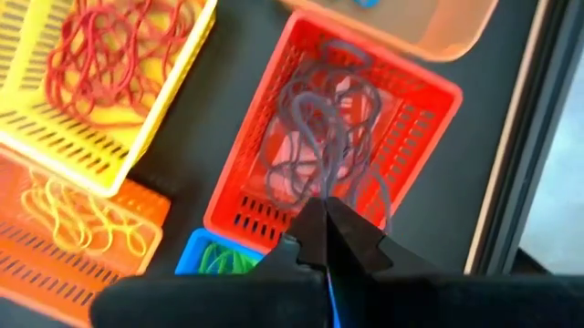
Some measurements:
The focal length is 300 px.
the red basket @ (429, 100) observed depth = 195 millimetres.
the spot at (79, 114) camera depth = 233 millimetres.
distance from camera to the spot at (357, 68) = 207 millimetres.
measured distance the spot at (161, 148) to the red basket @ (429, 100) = 209 millimetres.
